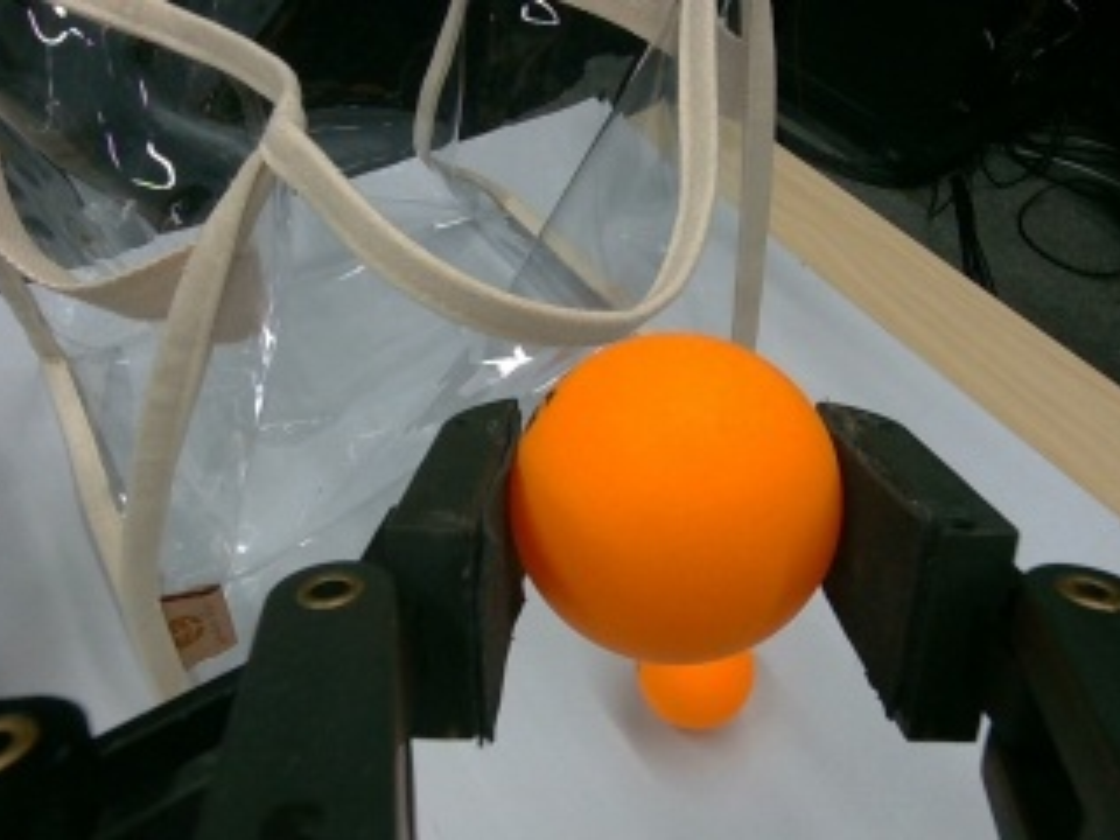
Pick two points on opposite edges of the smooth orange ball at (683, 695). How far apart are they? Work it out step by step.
Real size ≈ 3.5 cm
Opposite edges: (647, 699), (751, 688)
Apparent size = √((751 - 647)² + (699 - 688)²) = 105 px
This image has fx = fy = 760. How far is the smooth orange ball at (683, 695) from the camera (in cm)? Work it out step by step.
Distance = focal length · real size / apparent size = 760 · 3.5 / 105 = 25.3 cm
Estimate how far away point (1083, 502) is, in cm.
33.2
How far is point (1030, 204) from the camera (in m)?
1.526
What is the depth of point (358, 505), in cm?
31.5
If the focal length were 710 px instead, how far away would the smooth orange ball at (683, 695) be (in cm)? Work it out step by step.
Distance = focal length · real size / apparent size = 710 · 3.5 / 105 = 23.7 cm
